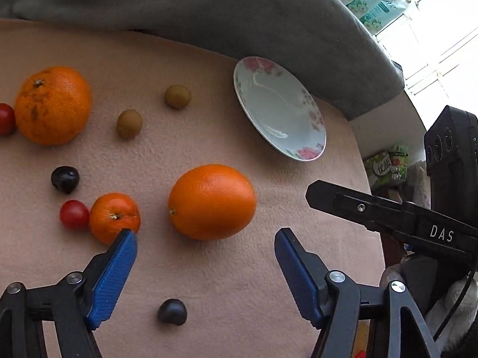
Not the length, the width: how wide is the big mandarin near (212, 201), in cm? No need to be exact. Roughly 7 centimetres.
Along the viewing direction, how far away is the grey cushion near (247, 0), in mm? Roughly 205 millimetres.
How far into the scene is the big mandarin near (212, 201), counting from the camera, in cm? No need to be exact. Roughly 17 centimetres.
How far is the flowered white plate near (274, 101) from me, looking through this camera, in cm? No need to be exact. Roughly 33 centimetres.
